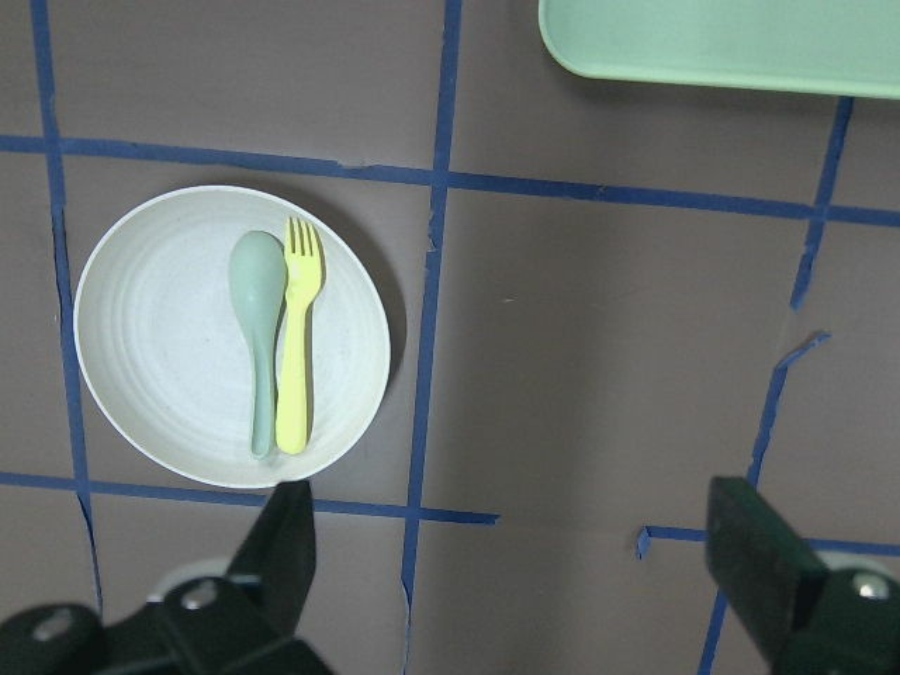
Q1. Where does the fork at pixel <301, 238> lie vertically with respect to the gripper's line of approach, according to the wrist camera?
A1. up by 4.6 cm

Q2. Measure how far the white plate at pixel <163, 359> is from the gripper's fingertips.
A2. around 35.0 cm

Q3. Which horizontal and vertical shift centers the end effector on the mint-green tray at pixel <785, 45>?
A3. right by 17.1 cm and up by 15.7 cm

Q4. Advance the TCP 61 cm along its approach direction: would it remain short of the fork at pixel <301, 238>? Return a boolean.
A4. false

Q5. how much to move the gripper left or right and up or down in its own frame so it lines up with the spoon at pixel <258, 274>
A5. left by 14.4 cm and up by 2.3 cm

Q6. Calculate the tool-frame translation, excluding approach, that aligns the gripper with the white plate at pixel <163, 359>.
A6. left by 21.6 cm and down by 3.5 cm

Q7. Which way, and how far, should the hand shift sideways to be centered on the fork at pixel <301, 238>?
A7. left by 11.7 cm

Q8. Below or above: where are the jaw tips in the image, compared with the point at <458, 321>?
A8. below

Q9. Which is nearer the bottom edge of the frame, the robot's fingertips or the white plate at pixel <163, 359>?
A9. the robot's fingertips

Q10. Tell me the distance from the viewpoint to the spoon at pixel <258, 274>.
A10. around 41.1 cm

